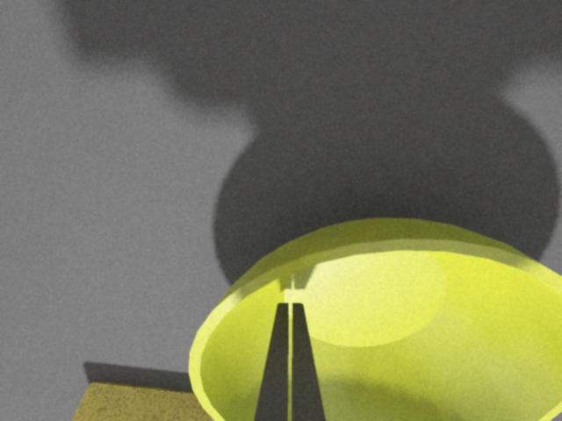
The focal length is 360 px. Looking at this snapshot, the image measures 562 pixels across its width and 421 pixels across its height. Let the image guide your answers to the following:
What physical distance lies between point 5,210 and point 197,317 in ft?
0.244

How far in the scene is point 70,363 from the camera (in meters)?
0.163

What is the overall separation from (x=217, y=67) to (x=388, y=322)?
4.12 inches

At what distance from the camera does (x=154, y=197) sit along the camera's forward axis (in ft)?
0.361

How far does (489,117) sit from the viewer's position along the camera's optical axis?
92mm

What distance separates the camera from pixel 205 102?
0.304 ft

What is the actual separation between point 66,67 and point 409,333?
0.456ft

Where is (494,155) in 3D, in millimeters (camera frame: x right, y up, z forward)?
(58, 15, 98)

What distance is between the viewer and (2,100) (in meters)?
0.094

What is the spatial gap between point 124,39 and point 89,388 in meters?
0.156

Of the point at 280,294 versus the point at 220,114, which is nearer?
the point at 220,114

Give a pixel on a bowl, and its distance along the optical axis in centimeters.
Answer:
[393,326], 13.4 centimeters

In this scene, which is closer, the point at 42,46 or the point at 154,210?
the point at 42,46

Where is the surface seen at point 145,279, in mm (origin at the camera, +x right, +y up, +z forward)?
(-49, -25, 130)

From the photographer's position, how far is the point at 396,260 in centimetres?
11.6

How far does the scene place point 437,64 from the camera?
86 mm

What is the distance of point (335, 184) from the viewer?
0.105 metres

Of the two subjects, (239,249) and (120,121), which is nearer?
(120,121)
